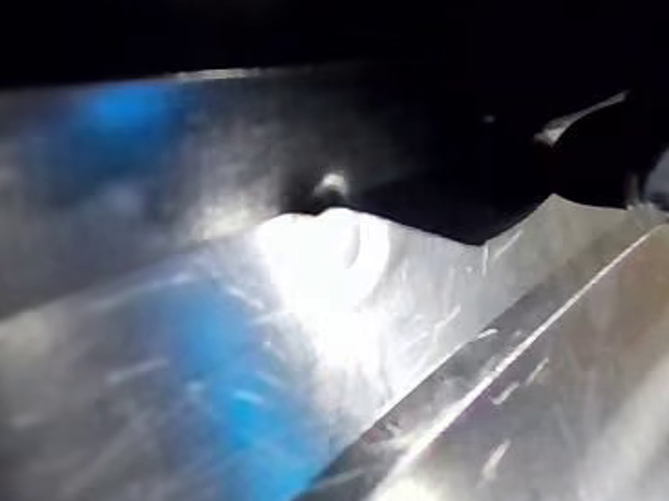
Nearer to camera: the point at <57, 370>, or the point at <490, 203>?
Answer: point at <57, 370>
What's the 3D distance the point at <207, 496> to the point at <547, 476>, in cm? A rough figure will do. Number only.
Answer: 7
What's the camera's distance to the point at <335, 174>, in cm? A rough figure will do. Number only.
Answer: 9
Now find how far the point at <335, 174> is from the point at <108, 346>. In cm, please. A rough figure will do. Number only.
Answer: 4
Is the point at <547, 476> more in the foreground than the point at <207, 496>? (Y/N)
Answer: N.
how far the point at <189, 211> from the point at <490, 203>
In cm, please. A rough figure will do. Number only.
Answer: 6
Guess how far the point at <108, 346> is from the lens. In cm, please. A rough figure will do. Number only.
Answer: 7
